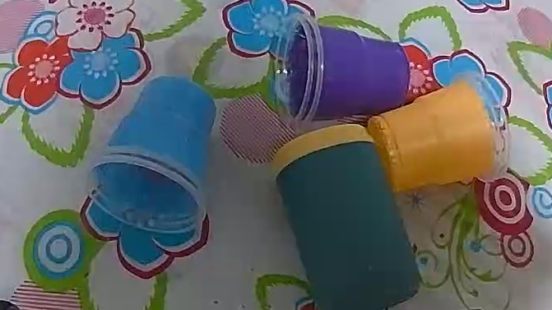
**Question:** If this photo were mirrored top-to-bottom, would the orange cup at pixel (448, 138) appear on the right or left of the blue cup at pixel (151, 164)?
**Answer:** right

**Question:** Along the image's horizontal, which way should someone push the orange cup at pixel (448, 138) to move it toward the purple cup at pixel (330, 71), left or right?
**Answer:** left

**Question:** If someone at the camera is told to take the rightmost of the two, which do they pick, the purple cup at pixel (330, 71) or the blue cup at pixel (151, 164)?
**Answer:** the purple cup

**Question:** With y pointing up, when moving the mouse from the purple cup at pixel (330, 71) to the orange cup at pixel (448, 138), is the vertical offset positive or negative?
**Answer:** negative

